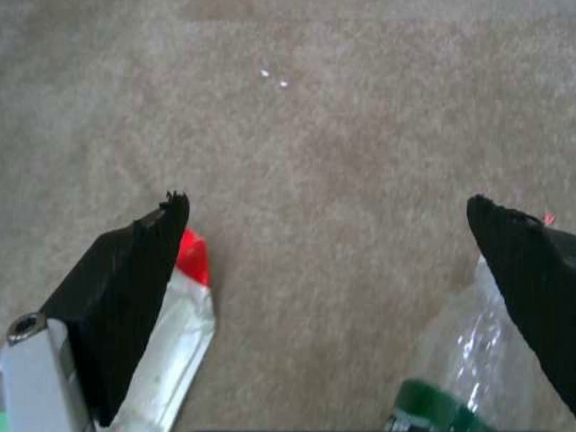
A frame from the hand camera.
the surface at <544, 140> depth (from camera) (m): 0.28
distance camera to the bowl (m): Not in this picture
